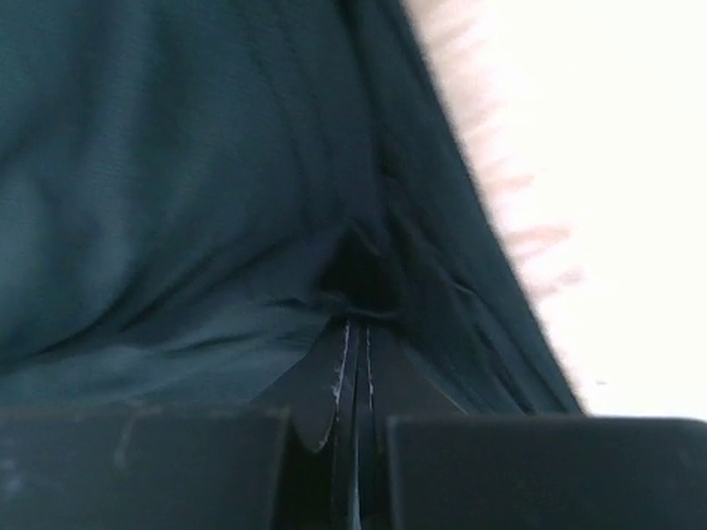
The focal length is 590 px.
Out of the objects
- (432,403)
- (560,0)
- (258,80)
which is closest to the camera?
(432,403)

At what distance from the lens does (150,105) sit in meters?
0.136

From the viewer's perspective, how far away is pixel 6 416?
1.39 inches

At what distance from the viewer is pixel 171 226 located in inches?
5.89

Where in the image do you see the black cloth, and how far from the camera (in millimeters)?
(113, 166), 144 millimeters

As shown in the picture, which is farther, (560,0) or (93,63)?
(93,63)

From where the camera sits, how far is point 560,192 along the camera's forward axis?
0.129 metres

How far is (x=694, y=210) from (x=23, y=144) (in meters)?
0.159

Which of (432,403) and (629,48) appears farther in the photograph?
(629,48)

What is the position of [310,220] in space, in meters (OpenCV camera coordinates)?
(-0.011, -0.011, 0.146)

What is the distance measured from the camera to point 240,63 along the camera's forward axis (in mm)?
129

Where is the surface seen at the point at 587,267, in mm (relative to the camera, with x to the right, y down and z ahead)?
(55, 1, 137)

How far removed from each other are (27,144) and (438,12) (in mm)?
105

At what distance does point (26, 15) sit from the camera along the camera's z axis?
0.424 ft

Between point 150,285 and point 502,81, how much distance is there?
4.07 inches

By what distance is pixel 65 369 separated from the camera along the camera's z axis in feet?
0.577

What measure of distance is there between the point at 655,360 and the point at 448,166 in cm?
7.4

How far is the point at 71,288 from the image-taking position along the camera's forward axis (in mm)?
162
